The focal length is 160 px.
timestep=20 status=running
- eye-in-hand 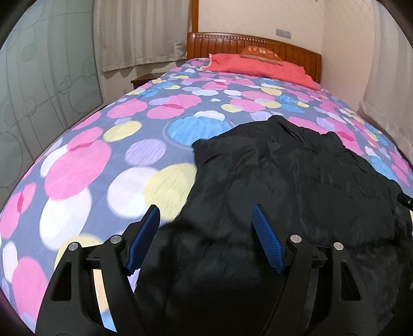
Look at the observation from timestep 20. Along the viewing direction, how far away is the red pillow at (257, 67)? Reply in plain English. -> The red pillow at (257, 67) sits about 98.9 centimetres away.
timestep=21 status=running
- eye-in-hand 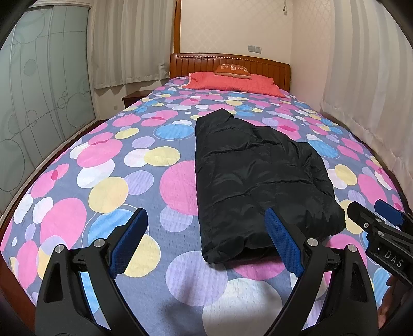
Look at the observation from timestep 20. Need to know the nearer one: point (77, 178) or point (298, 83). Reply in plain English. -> Pretty sure it's point (77, 178).
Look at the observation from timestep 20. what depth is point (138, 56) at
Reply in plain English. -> The depth is 130.7 centimetres.
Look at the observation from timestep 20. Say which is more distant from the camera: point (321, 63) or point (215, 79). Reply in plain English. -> Point (321, 63) is further away.
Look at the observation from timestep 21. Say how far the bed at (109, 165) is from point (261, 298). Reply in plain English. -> It's about 43.7 centimetres.
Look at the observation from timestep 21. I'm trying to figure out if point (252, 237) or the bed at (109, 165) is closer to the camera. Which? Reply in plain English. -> Point (252, 237), it seems.
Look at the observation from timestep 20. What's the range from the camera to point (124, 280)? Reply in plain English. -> Roughly 4.5 centimetres.
